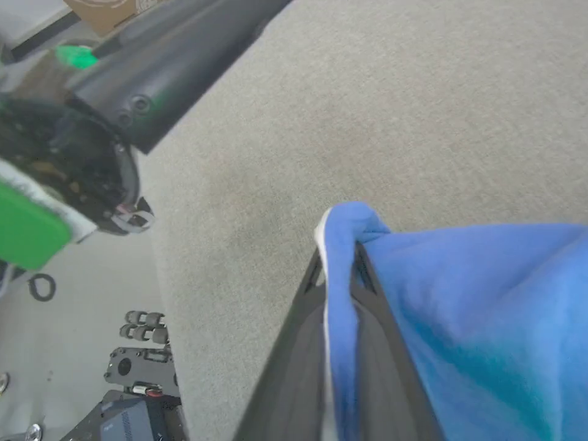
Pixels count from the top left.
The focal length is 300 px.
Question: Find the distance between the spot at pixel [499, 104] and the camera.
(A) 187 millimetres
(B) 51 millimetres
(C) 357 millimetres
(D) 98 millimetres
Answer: (A) 187 millimetres

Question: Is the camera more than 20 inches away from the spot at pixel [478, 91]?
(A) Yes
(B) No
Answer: (B) No

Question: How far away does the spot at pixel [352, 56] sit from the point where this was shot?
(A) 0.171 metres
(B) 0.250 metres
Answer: (B) 0.250 metres

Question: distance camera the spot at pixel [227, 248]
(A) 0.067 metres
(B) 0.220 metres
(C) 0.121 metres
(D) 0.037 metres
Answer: (B) 0.220 metres

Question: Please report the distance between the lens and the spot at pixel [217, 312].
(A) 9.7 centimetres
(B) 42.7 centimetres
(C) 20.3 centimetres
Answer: (C) 20.3 centimetres

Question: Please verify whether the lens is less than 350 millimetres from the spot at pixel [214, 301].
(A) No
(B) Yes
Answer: (B) Yes

